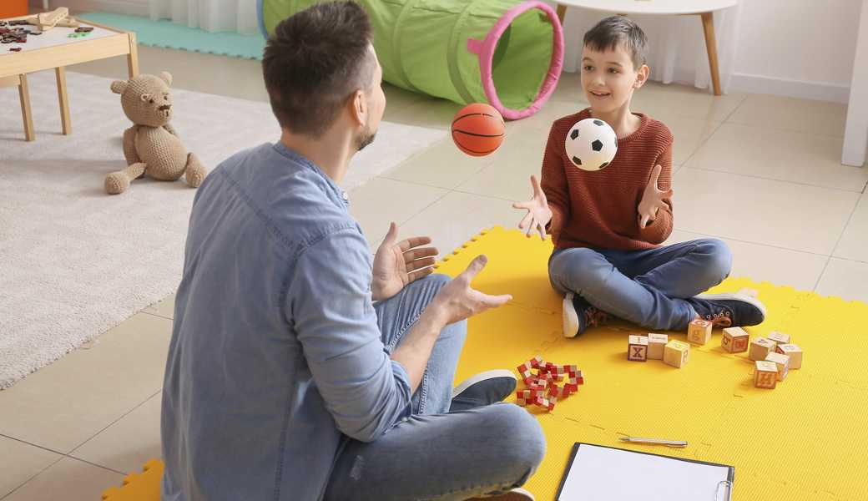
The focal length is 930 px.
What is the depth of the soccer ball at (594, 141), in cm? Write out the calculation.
Endpoints: (564, 145), (617, 145)
Physical size ≈ 12.8 cm
Apparent size = 617 − 564 = 53 px
Depth = focal length × physical size ÷ apparent size = 930 × 12.8 ÷ 53 = 224.6 cm
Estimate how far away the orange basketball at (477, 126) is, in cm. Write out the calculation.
Endpoints: (450, 129), (505, 129)
Physical size ≈ 14.1 cm
Apparent size = 505 − 450 = 55 px
Depth = focal length × physical size ÷ apparent size = 930 × 14.1 ÷ 55 = 238.4 cm
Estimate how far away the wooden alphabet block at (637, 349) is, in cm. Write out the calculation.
Endpoints: (637, 335), (637, 361)
Physical size ≈ 6.2 cm
Apparent size = 361 − 335 = 26 px
Depth = focal length × physical size ÷ apparent size = 930 × 6.2 ÷ 26 = 221.8 cm
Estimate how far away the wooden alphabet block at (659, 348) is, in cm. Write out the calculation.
Endpoints: (657, 333), (657, 360)
Physical size ≈ 6.3 cm
Apparent size = 360 − 333 = 27 px
Depth = focal length × physical size ÷ apparent size = 930 × 6.3 ÷ 27 = 217.0 cm
